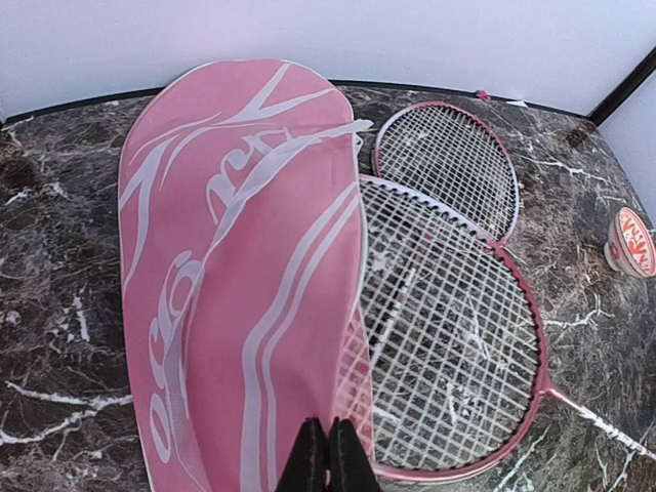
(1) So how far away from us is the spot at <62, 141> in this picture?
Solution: About 29.7 cm
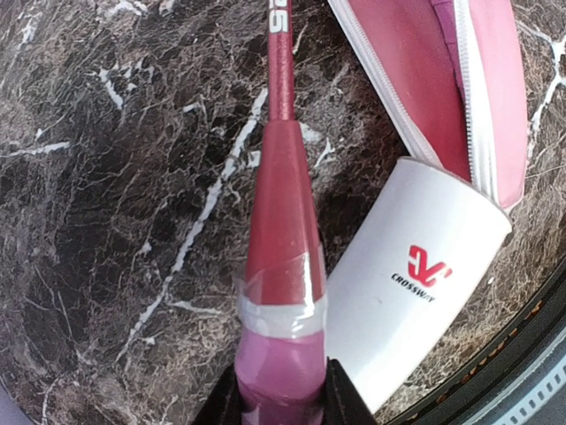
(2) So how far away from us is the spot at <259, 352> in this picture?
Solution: About 7.0 cm
